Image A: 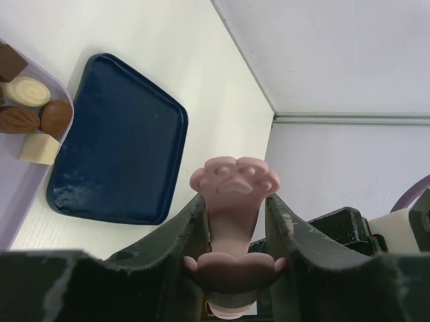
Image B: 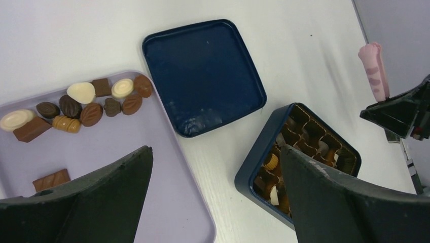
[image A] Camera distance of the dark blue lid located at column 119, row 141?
approximately 36.8 centimetres
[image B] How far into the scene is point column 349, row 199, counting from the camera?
approximately 7.0 centimetres
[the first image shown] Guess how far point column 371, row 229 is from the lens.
approximately 16.5 centimetres
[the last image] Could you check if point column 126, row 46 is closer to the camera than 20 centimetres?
no
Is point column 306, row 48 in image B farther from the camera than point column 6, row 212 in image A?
yes
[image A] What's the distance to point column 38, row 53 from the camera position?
approximately 28.4 centimetres
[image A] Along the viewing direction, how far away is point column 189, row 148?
approximately 49.9 centimetres
